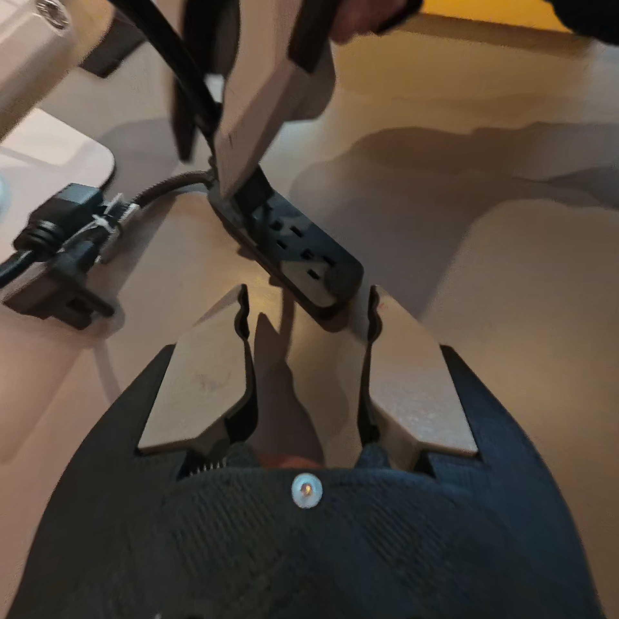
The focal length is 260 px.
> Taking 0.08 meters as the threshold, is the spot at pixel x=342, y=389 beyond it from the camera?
yes
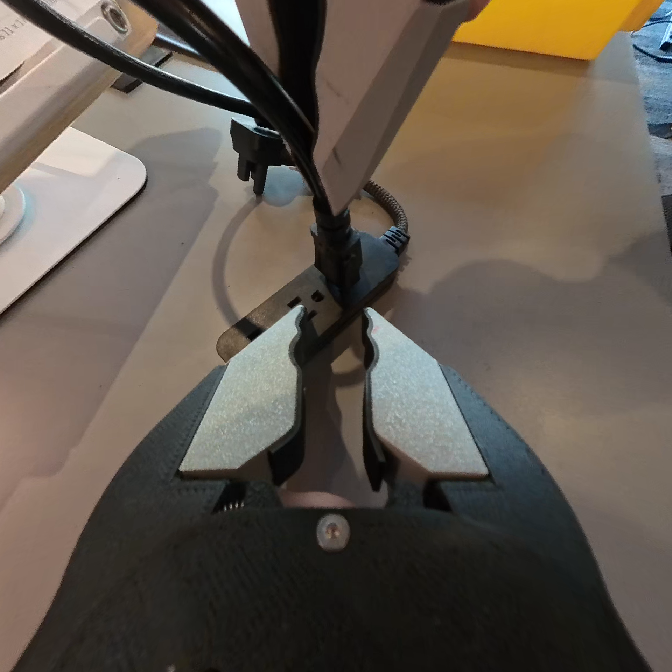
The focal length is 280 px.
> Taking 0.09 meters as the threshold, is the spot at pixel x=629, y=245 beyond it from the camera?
yes
